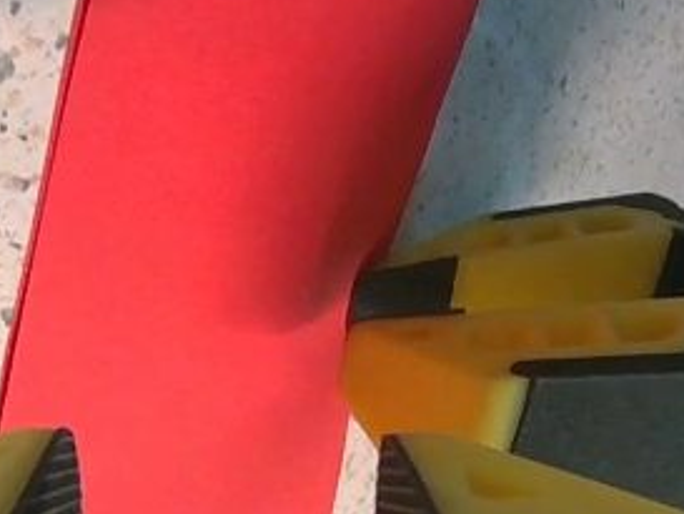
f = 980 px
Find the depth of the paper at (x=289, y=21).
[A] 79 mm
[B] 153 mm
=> [B]
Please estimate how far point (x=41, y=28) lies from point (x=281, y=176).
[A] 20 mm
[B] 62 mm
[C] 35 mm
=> [B]
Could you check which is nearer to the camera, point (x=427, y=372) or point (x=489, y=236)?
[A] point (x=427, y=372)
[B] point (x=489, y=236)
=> [A]
